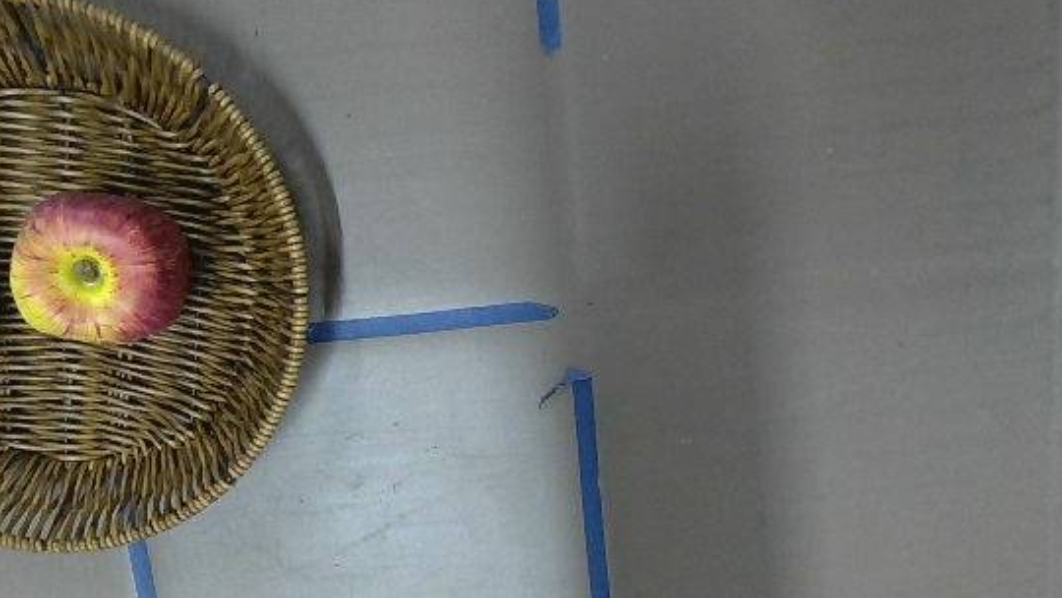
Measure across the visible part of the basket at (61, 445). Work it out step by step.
True size: about 23.7 cm
Opposite edges: (108, 12), (108, 545)
Size in the image = 545 - 12 = 533 px
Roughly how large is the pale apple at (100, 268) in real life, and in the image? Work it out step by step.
True size: about 6.1 cm
Opposite edges: (91, 342), (109, 195)
Size in the image = sqrt((109 - 91)^2 + (342 - 195)^2) = 148 px
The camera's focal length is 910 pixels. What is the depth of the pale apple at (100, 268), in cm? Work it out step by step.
Depth = focal length * true size / size in the image = 910 * 6.1 / 148 = 37.5 cm
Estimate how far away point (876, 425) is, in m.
0.460
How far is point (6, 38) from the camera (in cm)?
39.7
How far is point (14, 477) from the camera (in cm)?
44.6
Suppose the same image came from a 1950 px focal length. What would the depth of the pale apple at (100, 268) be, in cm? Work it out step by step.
Depth = focal length * true size / size in the image = 1950 * 6.1 / 148 = 80.4 cm
